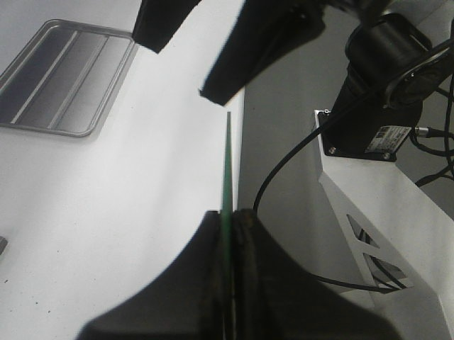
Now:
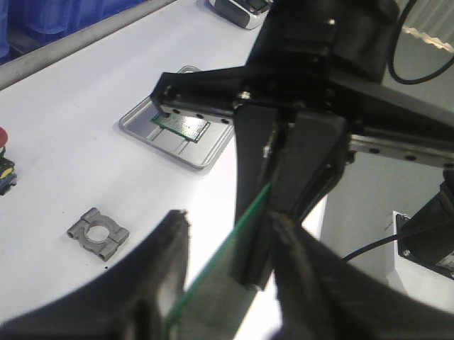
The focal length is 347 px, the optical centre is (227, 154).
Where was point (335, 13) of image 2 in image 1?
out of view
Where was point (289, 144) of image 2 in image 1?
moved
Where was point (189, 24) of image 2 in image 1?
out of view
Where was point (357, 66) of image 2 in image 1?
moved
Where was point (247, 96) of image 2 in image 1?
out of view
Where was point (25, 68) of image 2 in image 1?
out of view
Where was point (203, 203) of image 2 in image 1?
[96, 174]
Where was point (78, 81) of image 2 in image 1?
out of view
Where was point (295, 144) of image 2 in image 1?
moved
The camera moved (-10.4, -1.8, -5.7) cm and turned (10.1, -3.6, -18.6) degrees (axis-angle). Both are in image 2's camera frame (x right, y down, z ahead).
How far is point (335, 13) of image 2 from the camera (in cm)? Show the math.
Same point in image 1: out of view, so can't triangulate
Depth: about 15.8 cm
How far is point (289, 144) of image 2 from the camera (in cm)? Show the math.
Same point in image 1: it moved, so can't triangulate
Depth: about 14.4 cm
